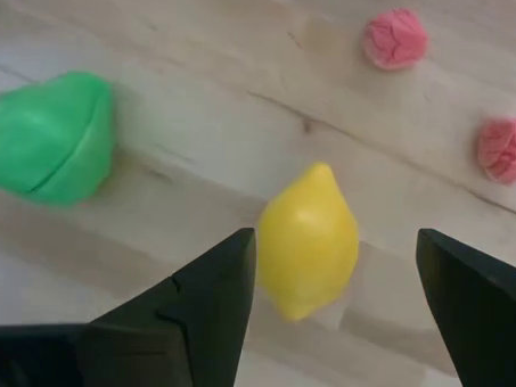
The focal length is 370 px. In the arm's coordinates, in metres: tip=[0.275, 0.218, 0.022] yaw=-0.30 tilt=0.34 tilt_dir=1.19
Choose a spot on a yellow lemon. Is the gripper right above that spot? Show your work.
Yellow lemon: at (306, 241)
Going straight down, the gripper lands at: (337, 227)
Error right in the image ≈ -0.012 m
Error up in the image ≈ -0.006 m
Image right, in the arm's axes = (cos(yaw), sin(yaw)) = (cos(-0.30), sin(-0.30)) = (0.955, -0.296)
Image up, in the arm's axes = (-sin(yaw), cos(yaw)) = (0.296, 0.955)
Move = error right × image right + error up × image up = -0.012 × (0.955, -0.296) + (-0.006) × (0.296, 0.955) = (-0.013, -0.002) m
Goal = tip + move = (0.275, 0.218) + (-0.013, -0.002) = (0.262, 0.216) m
Distance to move = √((-0.013)² + (-0.002)²) = 0.013 m
Lined up (within 0.02 m)? 0.013 < 0.02, so yes
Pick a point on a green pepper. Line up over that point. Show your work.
Green pepper: at (37, 131)
Going straight down, the gripper lands at: (337, 227)
Error right in the image ≈ -0.116 m
Error up in the image ≈ 0.036 m
Image right, in the arm's axes = (cos(yaw), sin(yaw)) = (cos(-0.30), sin(-0.30)) = (0.955, -0.296)
Image up, in the arm's axes = (-sin(yaw), cos(yaw)) = (0.296, 0.955)
Move = error right × image right + error up × image up = -0.116 × (0.955, -0.296) + 0.036 × (0.296, 0.955) = (-0.100, 0.069) m
Goal = tip + move = (0.275, 0.218) + (-0.100, 0.069) = (0.175, 0.287) m
Distance to move = √((-0.100)² + 0.069²) = 0.121 m
Lined up to begin with (within 0.02 m)? 0.121 ≥ 0.02, so no
